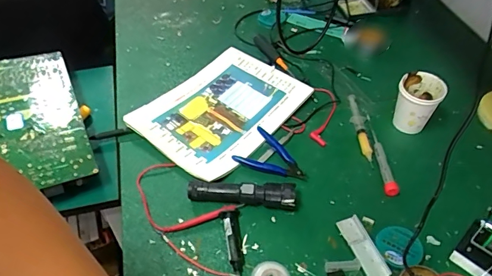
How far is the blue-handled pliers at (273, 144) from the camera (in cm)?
69.3
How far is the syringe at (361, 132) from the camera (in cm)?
73.7
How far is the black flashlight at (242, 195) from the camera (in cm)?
63.4
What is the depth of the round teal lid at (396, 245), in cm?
58.1
